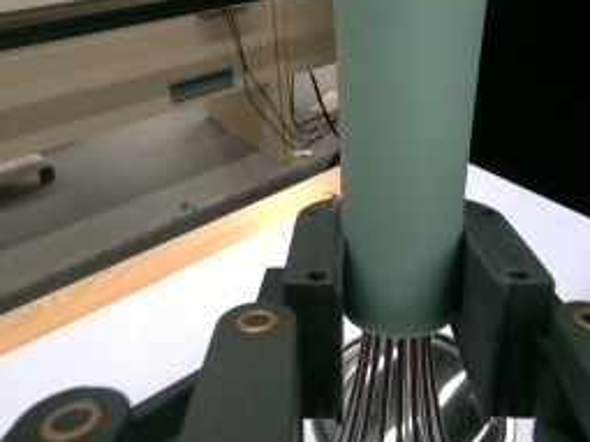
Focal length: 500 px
<question>What's the z-distance of the spot at pixel (112, 112) from the camera, in m? Round it.</question>
<answer>It's roughly 1.4 m from the lens.</answer>
<question>From this vantage point, how far off is the spot at pixel (153, 334), in m? Round it.</question>
<answer>Looks like 0.4 m.</answer>
<question>Which is at less depth: the spot at pixel (114, 146) or the spot at pixel (403, 214)?</question>
<answer>It's the spot at pixel (403, 214).</answer>
